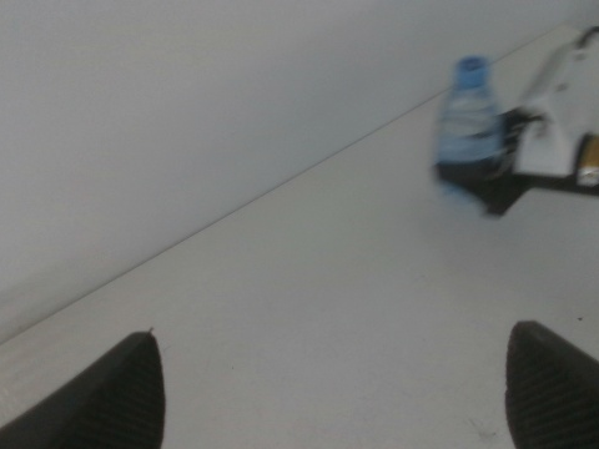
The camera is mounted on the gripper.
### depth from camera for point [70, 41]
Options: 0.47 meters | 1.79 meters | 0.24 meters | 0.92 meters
0.47 meters

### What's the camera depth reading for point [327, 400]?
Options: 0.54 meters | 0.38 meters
0.54 meters

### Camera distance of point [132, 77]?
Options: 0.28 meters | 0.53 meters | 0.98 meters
0.53 meters

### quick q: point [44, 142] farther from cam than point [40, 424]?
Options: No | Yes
Yes

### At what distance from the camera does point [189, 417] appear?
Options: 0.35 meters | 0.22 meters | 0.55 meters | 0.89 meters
0.55 meters

